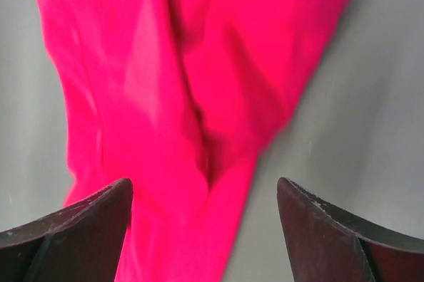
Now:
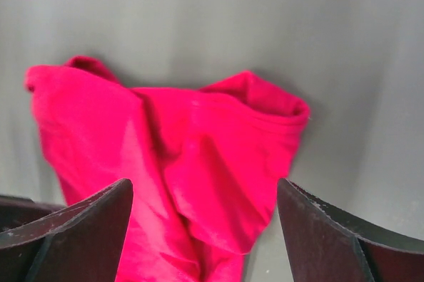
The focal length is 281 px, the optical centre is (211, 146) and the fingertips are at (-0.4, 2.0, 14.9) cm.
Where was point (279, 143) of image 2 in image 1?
[314, 21]
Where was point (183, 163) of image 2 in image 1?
[203, 48]
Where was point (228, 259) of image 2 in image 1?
[238, 164]
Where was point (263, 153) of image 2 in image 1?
[294, 33]
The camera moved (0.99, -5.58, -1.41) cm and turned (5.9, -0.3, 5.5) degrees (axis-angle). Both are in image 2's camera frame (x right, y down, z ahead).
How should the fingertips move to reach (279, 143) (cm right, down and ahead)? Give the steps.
Same point in image 1: (314, 21)
Lens distortion: small
Corrected for the turn = (314, 21) rotated by (-5.9, 0.3, -5.5) degrees = (301, 45)
Disparity in y = 45 - 143 = -98 px
Pixels from centre = 45 - 146 = -101 px
Depth = (focal length × move down - pixels from centre × move ahead) / disparity = (281 × (-5.58) - (-101) × (-1.41)) / (-98) = (-1567.98 - 142.41) / (-98) = -1710.39 / (-98) = 17.5 cm
Right of the camera = (x - centre x) × depth / focal length = (279 - 211) × 17.5 / 281 = 4.2 cm
Down from the camera = (y - centre y) × depth / focal length = (143 - 146) × 17.5 / 281 = -0.2 cm
From the fingertips = (right, down, depth) - fingertips = (4.2, -0.2, 17.5) - (-0.4, 2.0, 14.9) = (4.6, -2.2, 2.6) cm
Between the fingers? no
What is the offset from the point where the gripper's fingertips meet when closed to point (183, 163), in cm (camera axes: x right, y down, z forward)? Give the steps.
Same point in image 1: (203, 48)
Lens distortion: small
Corrected for the turn = (203, 48) rotated by (-5.9, 0.3, -5.5) degrees = (197, 81)
Disparity in y = 81 - 163 = -82 px
Pixels from centre = 81 - 146 = -65 px
Depth = (focal length × move down - pixels from centre × move ahead) / disparity = (281 × (-5.58) - (-65) × (-1.41)) / (-82) = (-1567.98 - 91.65) / (-82) = -1659.63 / (-82) = 20.2 cm
Right of the camera = (x - centre x) × depth / focal length = (183 - 211) × 20.2 / 281 = -2.0 cm
Down from the camera = (y - centre y) × depth / focal length = (163 - 146) × 20.2 / 281 = 1.2 cm
From the fingertips = (right, down, depth) - fingertips = (-2.0, 1.2, 20.2) - (-0.4, 2.0, 14.9) = (-1.6, -0.8, 5.3) cm
Between the fingers? no
